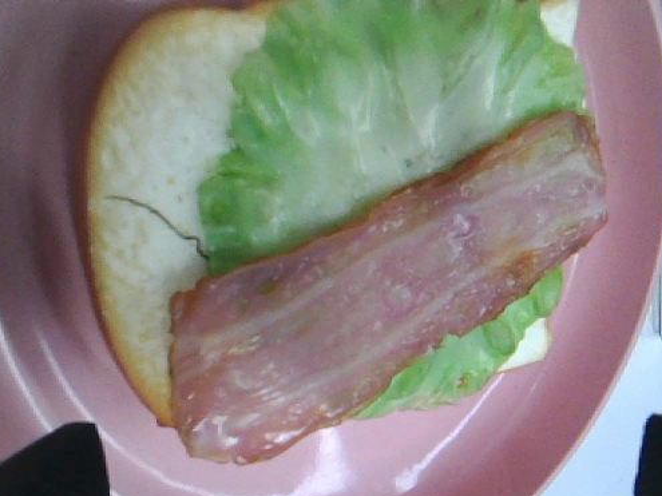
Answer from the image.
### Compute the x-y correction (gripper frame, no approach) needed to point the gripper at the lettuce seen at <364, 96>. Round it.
Go 0.00 meters left and 0.06 meters up.

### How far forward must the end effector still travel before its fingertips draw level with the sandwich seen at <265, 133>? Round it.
Around 0.04 meters to go.

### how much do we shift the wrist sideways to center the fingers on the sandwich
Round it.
Just about 0.02 meters left.

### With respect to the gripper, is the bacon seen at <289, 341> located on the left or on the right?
I'm going with left.

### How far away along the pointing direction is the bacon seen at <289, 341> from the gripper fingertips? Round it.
0.03 meters more.

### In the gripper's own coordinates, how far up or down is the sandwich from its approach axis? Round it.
Nudge it 0.05 meters up.

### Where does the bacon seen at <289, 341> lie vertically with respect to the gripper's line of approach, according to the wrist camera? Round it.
Approximately 0.01 meters up.

